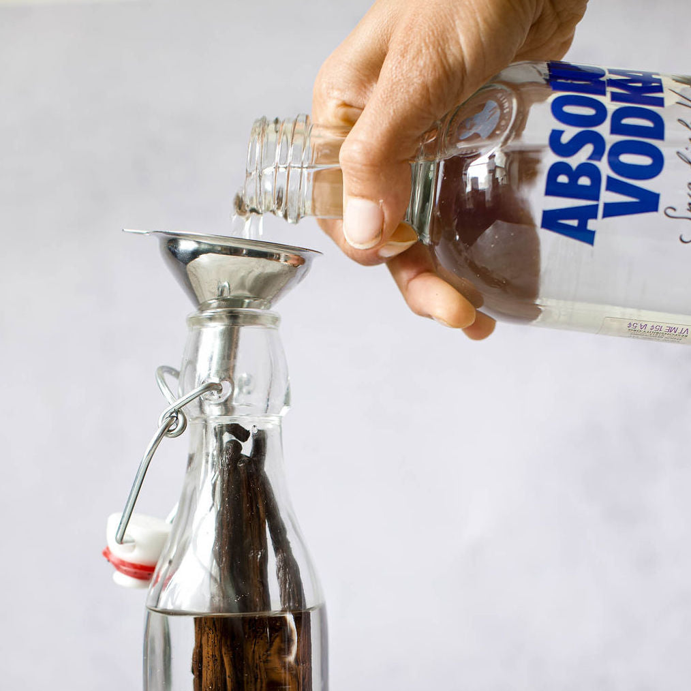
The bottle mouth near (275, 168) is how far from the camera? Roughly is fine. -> 416 mm.
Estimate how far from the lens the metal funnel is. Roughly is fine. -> 365 mm.
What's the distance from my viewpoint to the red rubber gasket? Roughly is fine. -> 391 mm.
